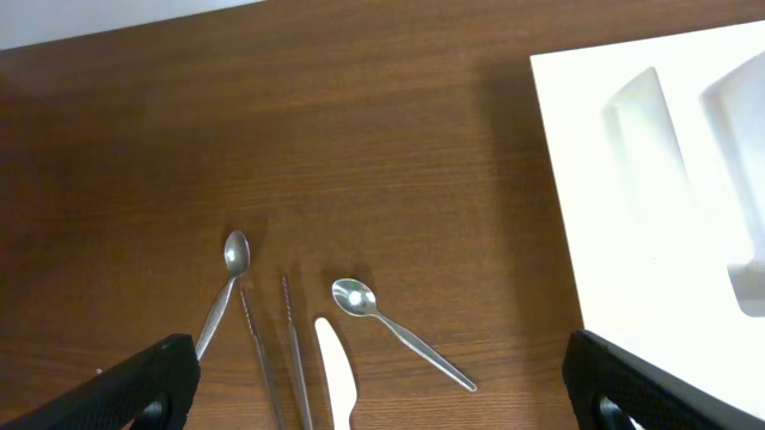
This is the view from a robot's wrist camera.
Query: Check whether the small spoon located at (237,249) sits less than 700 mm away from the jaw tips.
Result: yes
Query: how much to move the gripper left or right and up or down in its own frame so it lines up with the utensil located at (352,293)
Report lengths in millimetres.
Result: 28 mm left, then 132 mm down
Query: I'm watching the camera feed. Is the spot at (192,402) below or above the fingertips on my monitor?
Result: below
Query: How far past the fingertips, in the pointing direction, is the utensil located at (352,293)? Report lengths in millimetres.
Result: 198 mm
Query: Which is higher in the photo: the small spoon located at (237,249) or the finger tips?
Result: the small spoon located at (237,249)
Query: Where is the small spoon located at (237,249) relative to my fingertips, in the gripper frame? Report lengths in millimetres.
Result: 135 mm left, then 111 mm down, then 234 mm forward
